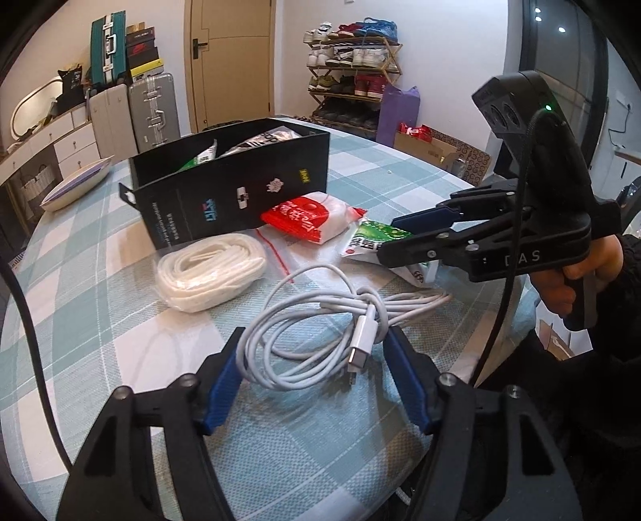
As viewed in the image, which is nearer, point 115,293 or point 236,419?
point 236,419

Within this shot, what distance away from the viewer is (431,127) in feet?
4.121

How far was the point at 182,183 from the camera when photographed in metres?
0.143

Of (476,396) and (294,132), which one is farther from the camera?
(294,132)

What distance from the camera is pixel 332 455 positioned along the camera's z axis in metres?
0.091

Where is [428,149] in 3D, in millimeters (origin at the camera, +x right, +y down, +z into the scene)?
(558, -599, 1069)

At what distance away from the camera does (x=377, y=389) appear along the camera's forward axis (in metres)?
0.117

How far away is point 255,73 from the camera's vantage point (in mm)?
1872

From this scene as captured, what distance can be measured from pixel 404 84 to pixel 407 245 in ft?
5.444

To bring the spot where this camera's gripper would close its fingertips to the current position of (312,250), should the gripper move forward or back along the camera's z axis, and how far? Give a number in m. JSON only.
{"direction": "forward", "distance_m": 0.067}

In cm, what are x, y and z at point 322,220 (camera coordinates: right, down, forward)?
(0.2, -3.5, 18.6)

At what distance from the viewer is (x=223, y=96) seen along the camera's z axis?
72.84 inches

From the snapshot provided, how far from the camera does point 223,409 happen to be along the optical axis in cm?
7.5

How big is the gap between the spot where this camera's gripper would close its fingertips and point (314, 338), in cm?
1.2

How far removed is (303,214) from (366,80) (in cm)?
153.1

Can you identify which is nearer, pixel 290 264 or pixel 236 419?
pixel 236 419

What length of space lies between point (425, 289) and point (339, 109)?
71.34 inches

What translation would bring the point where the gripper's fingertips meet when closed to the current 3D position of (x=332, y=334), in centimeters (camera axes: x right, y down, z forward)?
(0.8, 0.6, 1.2)

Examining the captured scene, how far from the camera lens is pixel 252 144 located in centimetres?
21.8

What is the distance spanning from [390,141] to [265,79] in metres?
1.723

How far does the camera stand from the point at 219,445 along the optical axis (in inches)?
3.54

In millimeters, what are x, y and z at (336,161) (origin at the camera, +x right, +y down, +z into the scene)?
(26, -157, 346)

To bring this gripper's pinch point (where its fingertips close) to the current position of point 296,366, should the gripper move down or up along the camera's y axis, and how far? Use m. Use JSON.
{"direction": "down", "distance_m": 0.019}

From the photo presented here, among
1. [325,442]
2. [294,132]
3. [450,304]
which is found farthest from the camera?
[294,132]

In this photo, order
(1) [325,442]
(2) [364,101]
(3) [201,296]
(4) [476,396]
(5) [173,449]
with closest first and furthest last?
(5) [173,449] < (4) [476,396] < (1) [325,442] < (3) [201,296] < (2) [364,101]

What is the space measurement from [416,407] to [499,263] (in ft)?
0.271

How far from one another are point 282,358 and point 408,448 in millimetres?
84
